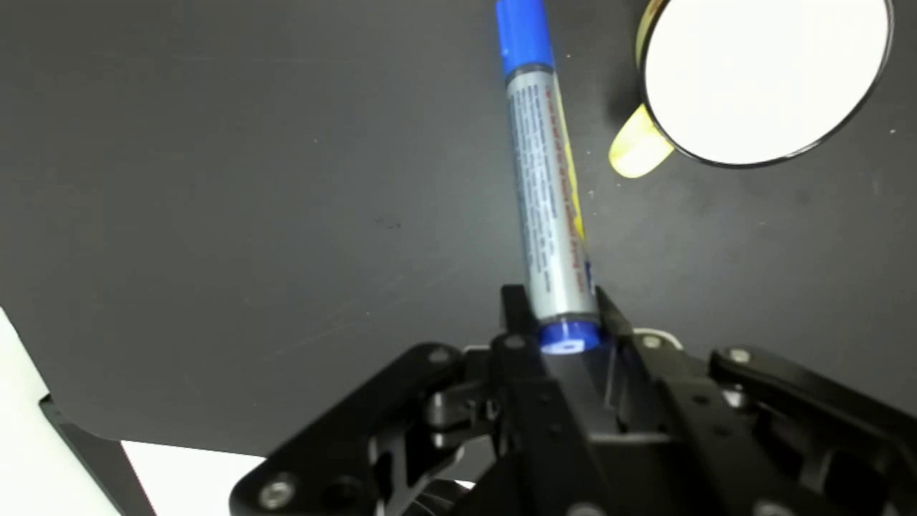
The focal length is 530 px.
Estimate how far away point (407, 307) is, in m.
0.429
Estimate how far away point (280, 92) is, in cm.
36.1
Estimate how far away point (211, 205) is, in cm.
41.7
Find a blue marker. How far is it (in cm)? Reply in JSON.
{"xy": [562, 296], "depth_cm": 14.7}
